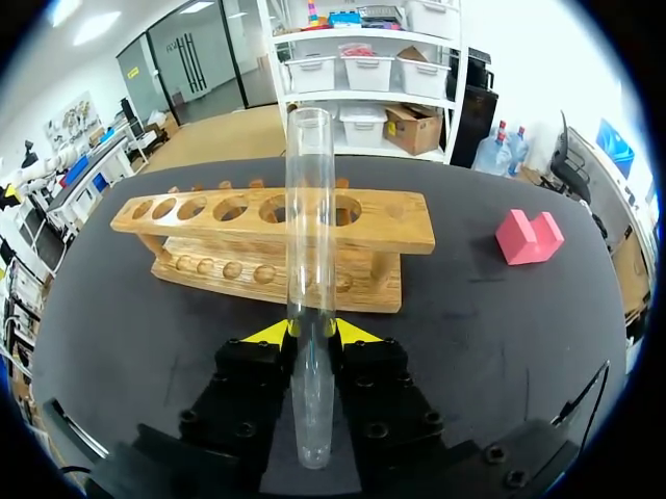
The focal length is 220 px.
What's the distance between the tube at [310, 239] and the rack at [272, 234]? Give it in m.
0.021 m.

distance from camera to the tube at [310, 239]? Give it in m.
0.089 m.

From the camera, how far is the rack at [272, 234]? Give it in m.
0.099 m.

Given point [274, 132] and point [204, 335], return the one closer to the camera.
Point [204, 335].

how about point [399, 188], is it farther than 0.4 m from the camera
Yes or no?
No.

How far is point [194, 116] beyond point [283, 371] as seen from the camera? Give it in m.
2.808 m.

